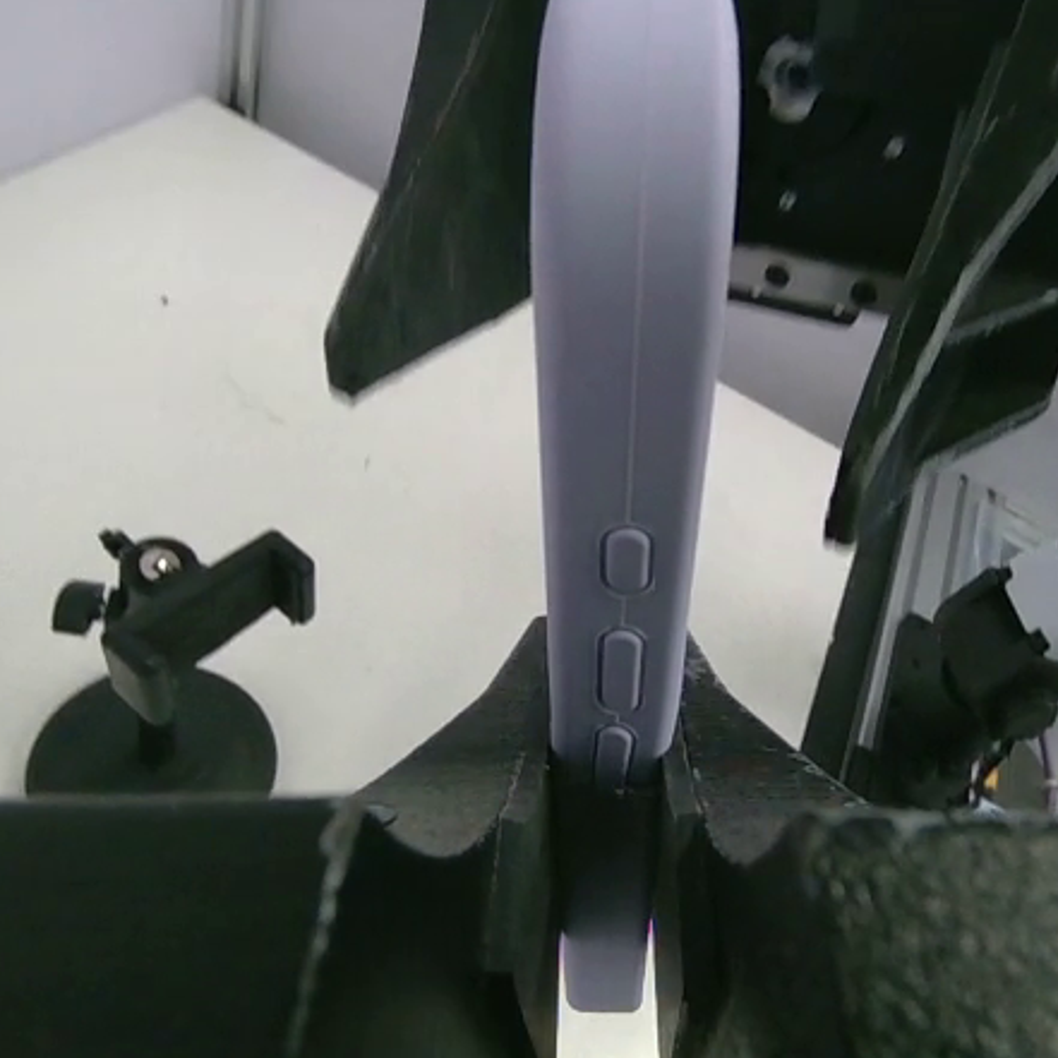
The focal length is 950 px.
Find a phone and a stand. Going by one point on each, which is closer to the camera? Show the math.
Phone: at (620, 368), depth ~ 6.6 cm
Stand: at (161, 687), depth ~ 30.9 cm
Comparison: 6.6 < 30.9
Answer: phone
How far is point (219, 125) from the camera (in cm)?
82.6
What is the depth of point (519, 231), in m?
0.200
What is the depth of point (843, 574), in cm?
74.0
